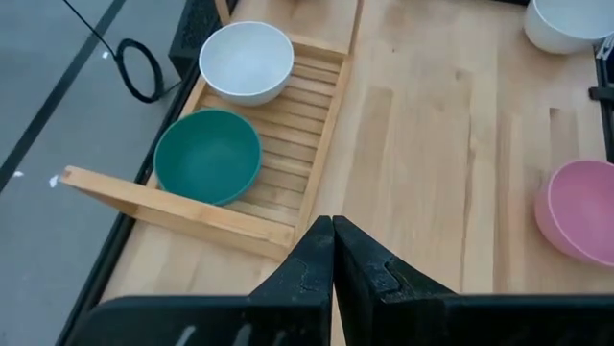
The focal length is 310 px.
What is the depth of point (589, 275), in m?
0.46
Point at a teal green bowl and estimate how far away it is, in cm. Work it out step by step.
Position in the image: (207, 158)
Edge pixels: (160, 141), (259, 168)
Span in the image = √((259 − 160)² + (168 − 141)²) = 103 px
Physical span ≈ 14.8 cm
Depth = focal length × physical span / span in the image = 310 × 14.8 / 103 = 44.5 cm
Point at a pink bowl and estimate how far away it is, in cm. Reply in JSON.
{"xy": [574, 201], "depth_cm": 49.4}
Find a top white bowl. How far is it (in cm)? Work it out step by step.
Position in the image: (246, 59)
Edge pixels: (218, 31), (279, 92)
Span in the image = √((279 − 218)² + (92 − 31)²) = 86 px
Physical span ≈ 14.4 cm
Depth = focal length × physical span / span in the image = 310 × 14.4 / 86 = 51.9 cm
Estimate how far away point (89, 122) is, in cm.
147.5
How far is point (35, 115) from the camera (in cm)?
148.1
